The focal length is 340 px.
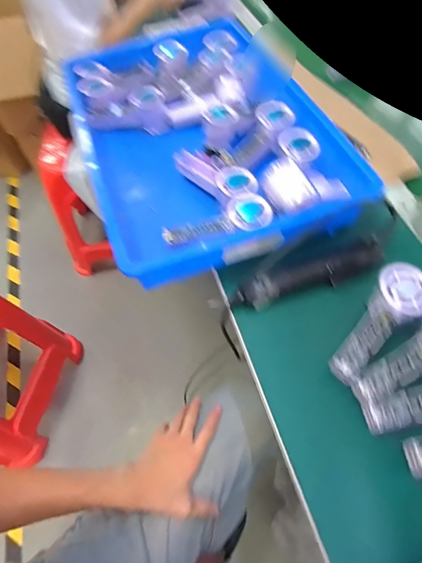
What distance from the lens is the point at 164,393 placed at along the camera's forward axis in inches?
45.19

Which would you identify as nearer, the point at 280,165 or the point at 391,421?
the point at 391,421

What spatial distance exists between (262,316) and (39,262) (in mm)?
1565

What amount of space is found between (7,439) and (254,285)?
0.86m

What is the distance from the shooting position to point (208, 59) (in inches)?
26.05

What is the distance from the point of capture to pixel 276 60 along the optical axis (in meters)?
0.68

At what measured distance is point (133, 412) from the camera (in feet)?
3.73

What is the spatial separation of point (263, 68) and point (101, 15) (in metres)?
0.39

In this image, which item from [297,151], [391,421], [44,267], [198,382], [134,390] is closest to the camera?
[391,421]

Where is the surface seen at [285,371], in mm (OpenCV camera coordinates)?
(98, 119, 442)

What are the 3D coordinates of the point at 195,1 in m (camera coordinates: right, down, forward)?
(-0.039, -0.710, 0.852)

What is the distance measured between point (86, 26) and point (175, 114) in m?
0.32

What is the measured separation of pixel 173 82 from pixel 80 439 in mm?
1069

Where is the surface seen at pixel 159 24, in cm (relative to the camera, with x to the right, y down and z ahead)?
(-12.1, -60.6, 79.2)

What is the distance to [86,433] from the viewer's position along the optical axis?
1106mm

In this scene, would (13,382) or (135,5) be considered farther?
(13,382)

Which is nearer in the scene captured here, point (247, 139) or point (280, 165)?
point (280, 165)

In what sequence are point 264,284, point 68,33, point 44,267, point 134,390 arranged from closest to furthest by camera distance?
point 264,284 → point 68,33 → point 134,390 → point 44,267

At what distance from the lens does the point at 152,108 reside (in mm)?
611

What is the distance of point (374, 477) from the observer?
0.35 metres

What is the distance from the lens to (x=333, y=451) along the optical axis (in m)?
0.39

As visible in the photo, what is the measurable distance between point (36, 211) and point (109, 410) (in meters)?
1.06

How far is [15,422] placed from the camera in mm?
939
